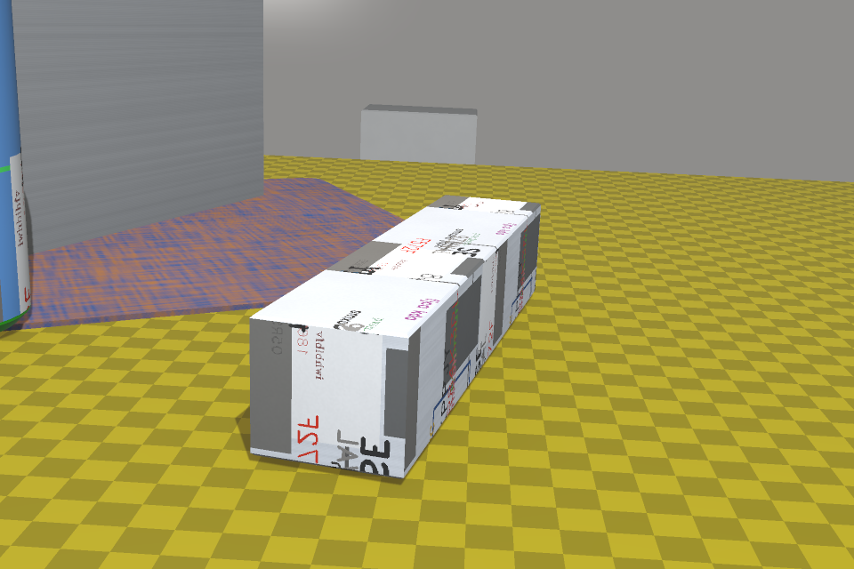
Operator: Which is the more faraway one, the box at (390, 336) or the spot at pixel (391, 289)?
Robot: The spot at pixel (391, 289).
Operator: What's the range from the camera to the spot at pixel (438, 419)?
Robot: Approximately 10.9 inches.
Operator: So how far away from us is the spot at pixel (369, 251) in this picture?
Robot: Approximately 12.5 inches.
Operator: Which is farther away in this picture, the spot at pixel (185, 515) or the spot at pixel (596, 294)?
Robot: The spot at pixel (596, 294).
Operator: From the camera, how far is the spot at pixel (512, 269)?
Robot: Approximately 14.3 inches.
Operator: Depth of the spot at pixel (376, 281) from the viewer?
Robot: Approximately 11.2 inches.
